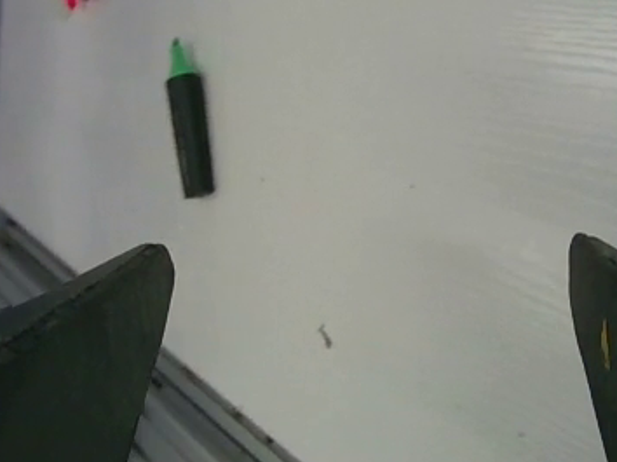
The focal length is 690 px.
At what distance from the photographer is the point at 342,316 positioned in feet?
1.094

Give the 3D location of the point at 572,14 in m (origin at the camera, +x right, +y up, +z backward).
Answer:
(0.091, 0.075, -0.224)

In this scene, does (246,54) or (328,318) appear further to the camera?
(246,54)

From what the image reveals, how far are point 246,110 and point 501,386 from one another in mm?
210

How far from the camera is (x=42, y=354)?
0.334ft

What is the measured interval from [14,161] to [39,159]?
0.074m

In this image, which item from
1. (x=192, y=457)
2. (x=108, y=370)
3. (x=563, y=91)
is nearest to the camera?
(x=108, y=370)

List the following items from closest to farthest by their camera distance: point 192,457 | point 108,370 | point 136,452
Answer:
point 108,370 → point 192,457 → point 136,452

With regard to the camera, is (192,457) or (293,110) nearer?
(293,110)

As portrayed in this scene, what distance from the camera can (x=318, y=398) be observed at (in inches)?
13.85

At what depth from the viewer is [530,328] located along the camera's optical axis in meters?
0.248

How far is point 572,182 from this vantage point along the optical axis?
229mm

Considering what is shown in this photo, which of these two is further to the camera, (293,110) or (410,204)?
(293,110)

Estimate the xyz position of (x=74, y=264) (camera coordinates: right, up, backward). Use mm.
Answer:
(-194, -26, -607)

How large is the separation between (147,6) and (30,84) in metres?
0.252

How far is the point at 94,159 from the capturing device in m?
0.565

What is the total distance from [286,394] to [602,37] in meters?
0.242

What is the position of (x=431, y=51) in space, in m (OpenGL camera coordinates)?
(0.051, 0.074, -0.277)

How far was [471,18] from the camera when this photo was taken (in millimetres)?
259

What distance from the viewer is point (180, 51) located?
427mm

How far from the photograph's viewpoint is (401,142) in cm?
29.5

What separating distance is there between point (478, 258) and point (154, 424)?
12.23 inches

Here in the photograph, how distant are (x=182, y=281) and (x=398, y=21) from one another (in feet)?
0.781
